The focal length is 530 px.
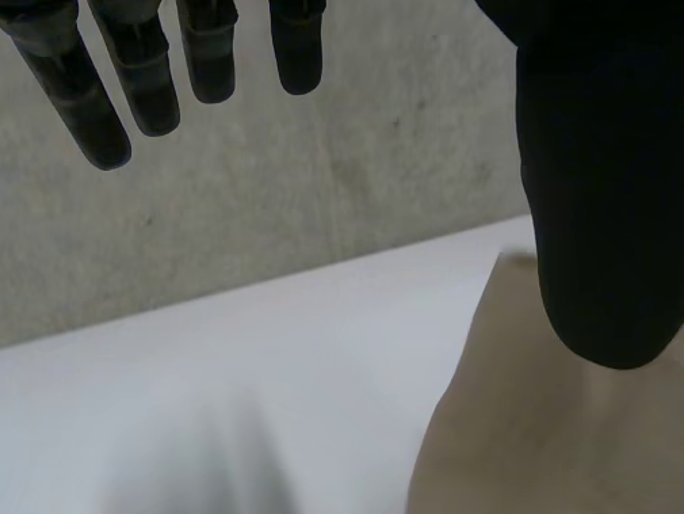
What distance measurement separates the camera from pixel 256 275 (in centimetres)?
63.6

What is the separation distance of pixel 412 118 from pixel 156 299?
37.5 centimetres

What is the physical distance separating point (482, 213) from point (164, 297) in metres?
0.422

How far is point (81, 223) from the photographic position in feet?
1.845

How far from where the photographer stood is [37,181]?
540 millimetres

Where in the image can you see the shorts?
[581, 491]

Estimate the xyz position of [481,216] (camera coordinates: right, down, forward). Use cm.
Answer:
(18.4, -5.3, 72.0)

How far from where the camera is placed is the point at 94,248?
0.571 metres

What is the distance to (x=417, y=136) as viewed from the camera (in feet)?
2.195

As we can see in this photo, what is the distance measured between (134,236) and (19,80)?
0.624ft

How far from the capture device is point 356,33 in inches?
24.37

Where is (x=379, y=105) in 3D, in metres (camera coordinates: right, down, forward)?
(0.044, -0.181, 0.645)

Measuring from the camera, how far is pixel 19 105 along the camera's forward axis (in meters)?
0.522

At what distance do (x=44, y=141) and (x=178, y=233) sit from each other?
16.5 cm

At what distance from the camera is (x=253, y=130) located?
0.603 meters
